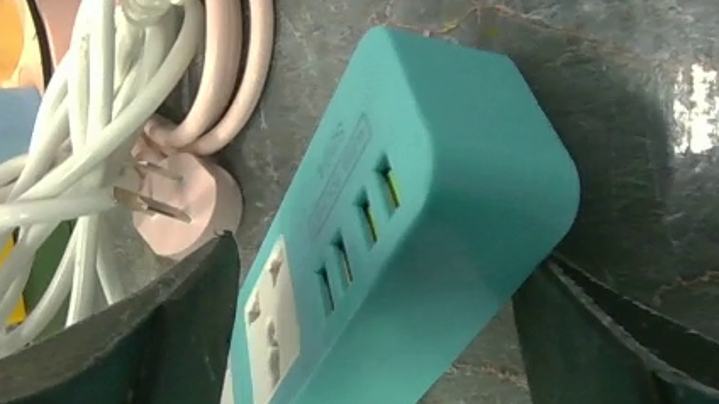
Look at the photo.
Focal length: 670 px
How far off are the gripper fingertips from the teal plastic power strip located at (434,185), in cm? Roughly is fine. Approximately 6 cm.
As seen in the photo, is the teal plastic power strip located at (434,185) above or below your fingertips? Above.
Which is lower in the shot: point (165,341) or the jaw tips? Point (165,341).
